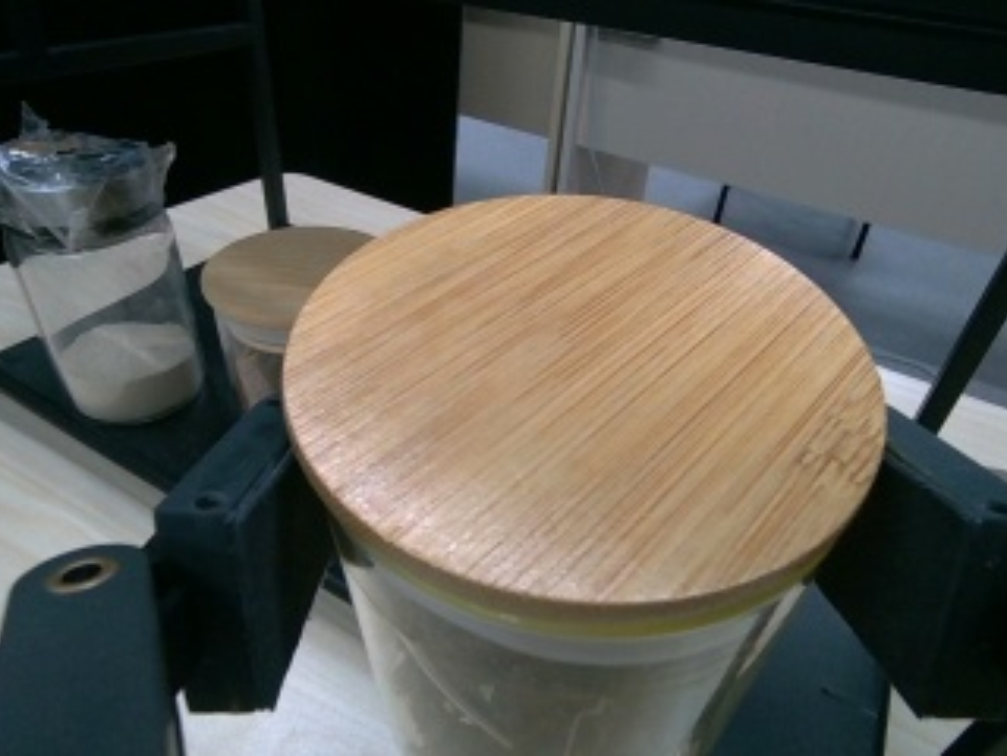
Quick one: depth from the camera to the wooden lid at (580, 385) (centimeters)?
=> 7.1 centimetres
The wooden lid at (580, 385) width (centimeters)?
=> 6.1 centimetres
